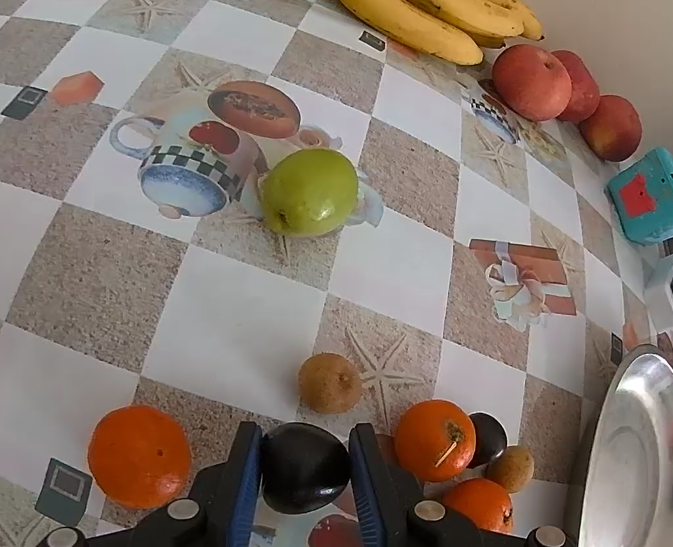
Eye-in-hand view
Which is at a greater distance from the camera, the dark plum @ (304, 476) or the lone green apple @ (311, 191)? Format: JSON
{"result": "lone green apple"}

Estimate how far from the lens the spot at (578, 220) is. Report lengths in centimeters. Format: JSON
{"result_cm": 29.8}

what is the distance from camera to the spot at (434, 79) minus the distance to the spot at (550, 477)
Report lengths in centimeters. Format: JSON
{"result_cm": 8.2}

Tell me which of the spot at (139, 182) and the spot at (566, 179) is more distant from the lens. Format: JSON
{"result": "spot at (566, 179)"}

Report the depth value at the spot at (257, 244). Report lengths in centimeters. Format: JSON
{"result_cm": 18.2}

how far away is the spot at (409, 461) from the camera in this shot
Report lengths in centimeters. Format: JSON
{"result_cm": 15.3}

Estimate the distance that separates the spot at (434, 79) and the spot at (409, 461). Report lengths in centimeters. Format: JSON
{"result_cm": 26.8}

